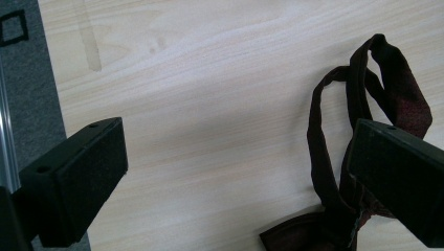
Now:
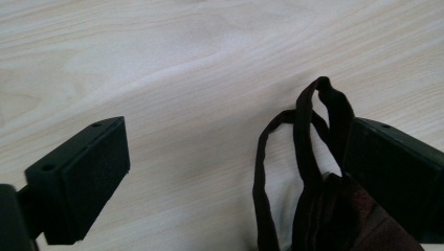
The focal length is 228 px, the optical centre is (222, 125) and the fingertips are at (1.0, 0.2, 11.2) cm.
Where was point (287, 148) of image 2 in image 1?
[338, 103]
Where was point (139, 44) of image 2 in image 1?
[212, 8]
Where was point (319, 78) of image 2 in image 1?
[375, 36]
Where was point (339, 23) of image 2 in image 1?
out of view
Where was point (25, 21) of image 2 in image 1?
out of view
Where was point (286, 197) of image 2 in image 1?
[335, 145]
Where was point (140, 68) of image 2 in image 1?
[212, 28]
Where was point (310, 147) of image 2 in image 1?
[365, 102]
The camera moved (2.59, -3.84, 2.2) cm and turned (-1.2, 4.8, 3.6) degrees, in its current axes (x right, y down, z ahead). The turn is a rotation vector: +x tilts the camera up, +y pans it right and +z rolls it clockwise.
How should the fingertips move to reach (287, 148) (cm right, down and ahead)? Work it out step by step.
In image 1: (338, 103)
Lens distortion: small
Corrected for the turn = (338, 103) rotated by (1.2, -4.8, -3.6) degrees = (313, 93)
Disparity in y = 93 - 148 = -55 px
Pixels from centre = 93 - 125 = -32 px
Depth = (focal length * move down - pixels from centre * move ahead) / disparity = (228 * (-3.84) - (-32) * 2.2) / (-55) = (-875.52 - (-70.4)) / (-55) = -805.12 / (-55) = 14.6 cm
Right of the camera = (x - centre x) * depth / focal length = (287 - 222) * 14.6 / 228 = 4.2 cm
Down from the camera = (y - centre y) * depth / focal length = (148 - 125) * 14.6 / 228 = 1.5 cm
From the fingertips = (right, down, depth) - fingertips = (4.2, 1.5, 14.6) - (1.0, 0.2, 11.2) = (3.2, 1.3, 3.4) cm
Between the fingers? no
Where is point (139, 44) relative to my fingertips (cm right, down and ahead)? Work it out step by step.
In image 1: (212, 8)
Lens distortion: small
Corrected for the turn = (212, 8) rotated by (1.2, -4.8, -3.6) degrees = (185, 2)
Disparity in x = 185 - 139 = 46 px
Pixels from centre = 185 - 222 = -37 px
Depth = (focal length * move right - pixels from centre * move ahead) / disparity = (228 * 2.59 - (-37) * 2.2) / 46 = (590.52 - (-81.4)) / 46 = 671.92 / 46 = 14.6 cm
Right of the camera = (x - centre x) * depth / focal length = (139 - 222) * 14.6 / 228 = -5.3 cm
Down from the camera = (y - centre y) * depth / focal length = (44 - 125) * 14.6 / 228 = -5.2 cm
From the fingertips = (right, down, depth) - fingertips = (-5.3, -5.2, 14.6) - (1.0, 0.2, 11.2) = (-6.3, -5.4, 3.4) cm
Between the fingers? no
